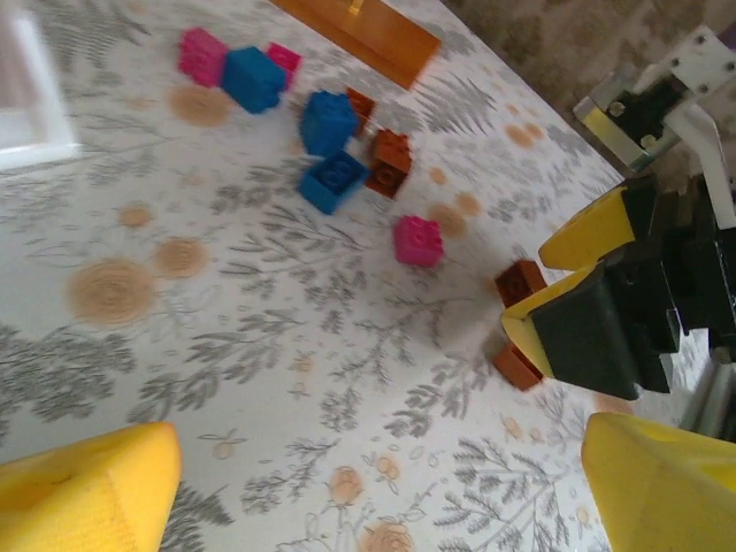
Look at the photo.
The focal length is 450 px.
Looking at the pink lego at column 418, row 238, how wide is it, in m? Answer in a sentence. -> The real width of the pink lego at column 418, row 238 is roughly 0.04 m.
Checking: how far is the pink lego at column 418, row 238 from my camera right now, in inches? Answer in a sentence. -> The range from the camera to the pink lego at column 418, row 238 is 13 in.
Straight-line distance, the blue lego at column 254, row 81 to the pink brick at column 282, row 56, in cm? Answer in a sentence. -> The segment joining the blue lego at column 254, row 81 and the pink brick at column 282, row 56 has a length of 6 cm.
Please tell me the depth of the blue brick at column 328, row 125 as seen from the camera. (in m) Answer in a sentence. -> The distance between the lens and the blue brick at column 328, row 125 is 0.34 m.
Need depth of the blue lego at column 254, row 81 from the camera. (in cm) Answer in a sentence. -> The distance from the camera to the blue lego at column 254, row 81 is 34 cm.
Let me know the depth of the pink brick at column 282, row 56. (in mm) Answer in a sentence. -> Looking through the camera, the pink brick at column 282, row 56 is about 384 mm away.
